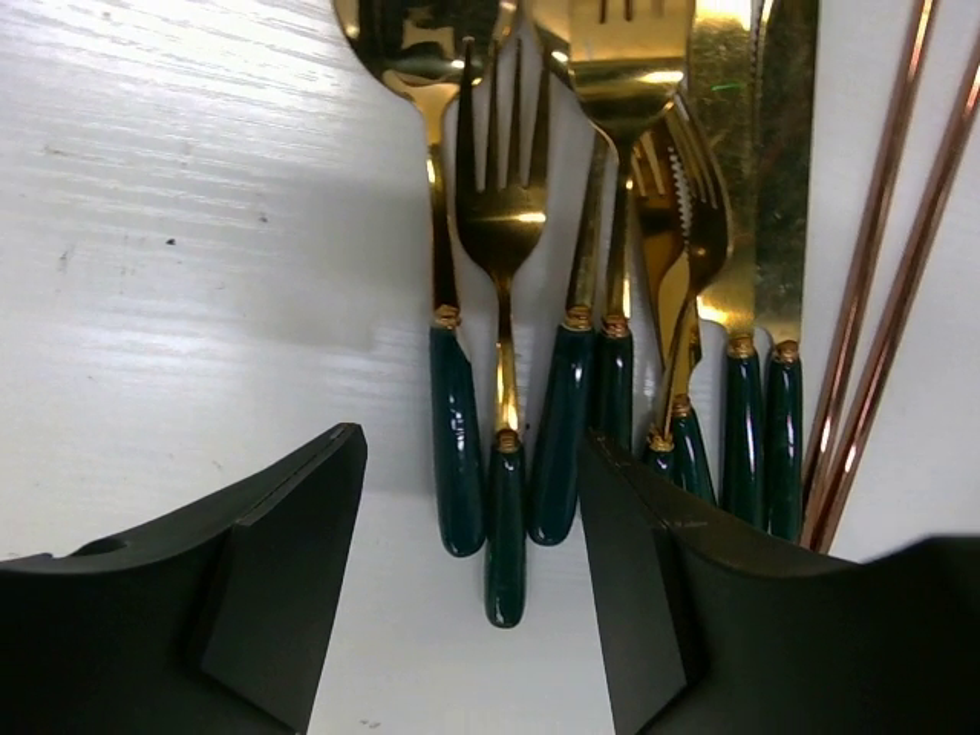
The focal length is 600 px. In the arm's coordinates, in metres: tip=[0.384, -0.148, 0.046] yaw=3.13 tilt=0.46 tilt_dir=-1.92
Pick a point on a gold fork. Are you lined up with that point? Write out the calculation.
Gold fork: pixel (498, 218)
Where the gripper would land: (455, 393)
Gap right in the image ≈ 0.012 m
Gap up in the image ≈ 0.048 m
Image right, in the arm's axes = (cos(yaw), sin(yaw)) = (cos(3.13), sin(3.13)) = (-1.000, 0.012)
Image up, in the arm's axes = (-sin(yaw), cos(yaw)) = (-0.012, -1.000)
Move = gap right × image right + gap up × image up = 0.012 × (-1.000, 0.012) + 0.048 × (-0.012, -1.000) = (-0.013, -0.048) m
New position = tip + move = (0.384, -0.148) + (-0.013, -0.048) = (0.371, -0.196) m
Length of the move = √((-0.013)² + (-0.048)²) = 0.050 m
Lined up (within 0.02 m)? 0.050 ≥ 0.02, so no
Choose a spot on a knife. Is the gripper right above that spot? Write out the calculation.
Knife: pixel (787, 54)
Where the gripper would land: (455, 393)
Gap right in the image ≈ 0.083 m
Gap up in the image ≈ 0.087 m
Image right, in the arm's axes = (cos(yaw), sin(yaw)) = (cos(3.13), sin(3.13)) = (-1.000, 0.012)
Image up, in the arm's axes = (-sin(yaw), cos(yaw)) = (-0.012, -1.000)
Move = gap right × image right + gap up × image up = 0.083 × (-1.000, 0.012) + 0.087 × (-0.012, -1.000) = (-0.084, -0.086) m
New position = tip + move = (0.384, -0.148) + (-0.084, -0.086) = (0.300, -0.234) m
Length of the move = √((-0.084)² + (-0.086)²) = 0.120 m
Lined up (within 0.02 m)? 0.120 ≥ 0.02, so no
